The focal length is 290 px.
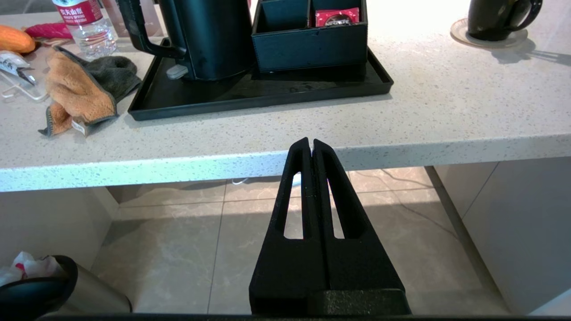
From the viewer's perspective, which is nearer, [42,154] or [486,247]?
[42,154]

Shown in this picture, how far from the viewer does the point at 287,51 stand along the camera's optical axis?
17.53 inches

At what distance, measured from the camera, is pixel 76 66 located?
41.9cm

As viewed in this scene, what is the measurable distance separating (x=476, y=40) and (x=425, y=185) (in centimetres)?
105.4

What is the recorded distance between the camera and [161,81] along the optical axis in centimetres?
47.2

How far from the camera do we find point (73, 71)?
0.412 m

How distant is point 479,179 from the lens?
109.7 cm

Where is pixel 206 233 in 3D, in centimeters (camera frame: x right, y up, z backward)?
(-39.4, -33.3, -136.5)

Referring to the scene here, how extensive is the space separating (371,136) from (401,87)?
0.405ft

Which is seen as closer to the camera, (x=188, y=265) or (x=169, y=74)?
(x=169, y=74)

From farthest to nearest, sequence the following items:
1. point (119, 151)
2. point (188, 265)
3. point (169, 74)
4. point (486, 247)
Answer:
point (188, 265), point (486, 247), point (169, 74), point (119, 151)

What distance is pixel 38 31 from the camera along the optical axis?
2.088 ft

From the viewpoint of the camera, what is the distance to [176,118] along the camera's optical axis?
0.405 m

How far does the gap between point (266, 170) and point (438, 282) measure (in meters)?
1.095

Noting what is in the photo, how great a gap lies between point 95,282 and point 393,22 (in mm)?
1212

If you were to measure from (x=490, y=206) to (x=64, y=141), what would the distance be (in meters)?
1.233

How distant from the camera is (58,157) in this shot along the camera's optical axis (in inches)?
14.52

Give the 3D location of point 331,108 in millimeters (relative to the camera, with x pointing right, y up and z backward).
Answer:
(58, 76, -406)

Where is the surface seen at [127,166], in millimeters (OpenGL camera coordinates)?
(-203, -5, -358)

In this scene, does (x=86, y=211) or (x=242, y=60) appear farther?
(x=86, y=211)

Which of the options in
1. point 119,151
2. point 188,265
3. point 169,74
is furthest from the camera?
point 188,265

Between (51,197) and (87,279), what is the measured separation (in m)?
0.385

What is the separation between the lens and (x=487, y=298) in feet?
3.584
